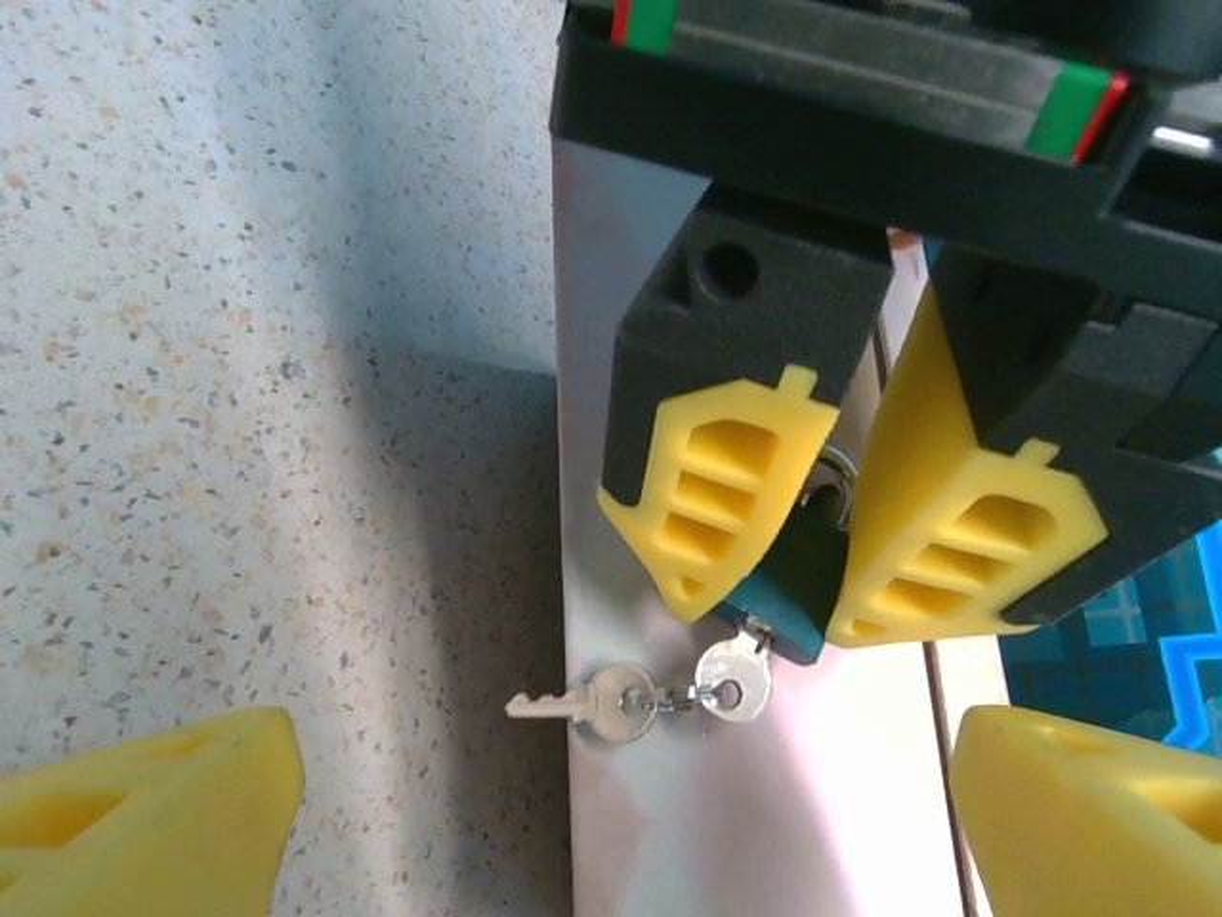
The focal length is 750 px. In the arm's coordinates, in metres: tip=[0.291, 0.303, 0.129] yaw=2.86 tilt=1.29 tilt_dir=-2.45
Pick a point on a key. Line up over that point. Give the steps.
Key: pixel (732, 669)
Spot straight below the gripper: (81, 775)
Error right in the picture: about 0.036 m
Error up in the picture: about 0.015 m
Picture right, in the arm's axes = (cos(yaw), sin(yaw)) = (cos(2.86), sin(2.86)) = (-0.961, 0.278)
Picture up, in the arm's axes = (-sin(yaw), cos(yaw)) = (-0.278, -0.961)
Move = error right * picture right + error up * picture up = 0.036 * (-0.961, 0.278) + 0.015 * (-0.278, -0.961) = (-0.039, -0.004) m
New position = tip + move = (0.291, 0.303) + (-0.039, -0.004) = (0.252, 0.299) m
Distance to move = sqrt((-0.039)^2 + (-0.004)^2) = 0.039 m
Lined up to begin with (within 0.02 m)? 0.039 >= 0.02, so no
